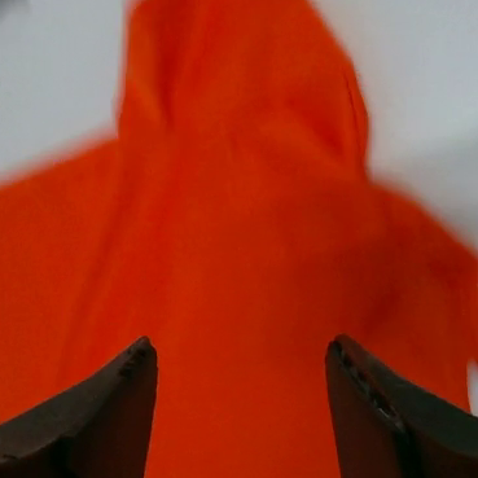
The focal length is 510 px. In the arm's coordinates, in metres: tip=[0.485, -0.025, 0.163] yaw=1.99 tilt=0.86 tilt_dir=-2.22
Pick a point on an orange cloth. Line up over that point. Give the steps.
Orange cloth: at (227, 231)
Where the gripper would land: (388, 275)
Gap right in the picture: about -0.106 m
Gap up in the picture: about 0.024 m
Picture right, in the arm's axes = (cos(yaw), sin(yaw)) = (cos(1.99), sin(1.99)) = (-0.407, 0.913)
Picture up, in the arm's axes = (-sin(yaw), cos(yaw)) = (-0.913, -0.407)
Move = gap right * picture right + gap up * picture up = -0.106 * (-0.407, 0.913) + 0.024 * (-0.913, -0.407) = (0.021, -0.107) m
Target = tip + move = (0.485, -0.025) + (0.021, -0.107) = (0.506, -0.132) m
Length of the move = sqrt(0.021^2 + (-0.107)^2) = 0.109 m
Lined up to begin with (within 0.02 m)? 0.109 >= 0.02, so no
